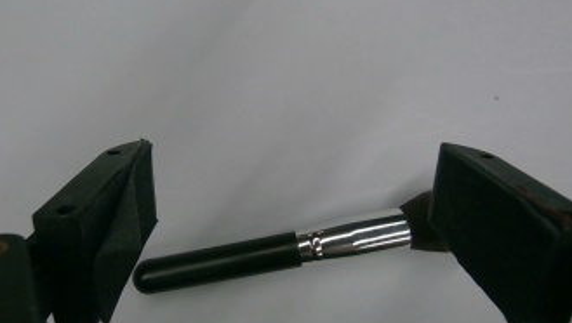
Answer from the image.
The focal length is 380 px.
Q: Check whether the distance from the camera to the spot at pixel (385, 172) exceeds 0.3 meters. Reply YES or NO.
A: NO.
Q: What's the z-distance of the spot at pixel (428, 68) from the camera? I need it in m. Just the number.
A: 0.204
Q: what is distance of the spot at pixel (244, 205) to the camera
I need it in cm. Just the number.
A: 19.2
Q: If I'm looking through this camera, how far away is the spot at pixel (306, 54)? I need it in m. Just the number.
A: 0.201
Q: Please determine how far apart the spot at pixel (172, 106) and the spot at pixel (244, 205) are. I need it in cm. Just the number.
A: 6.4
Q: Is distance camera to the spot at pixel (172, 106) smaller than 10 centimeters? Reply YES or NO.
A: NO.
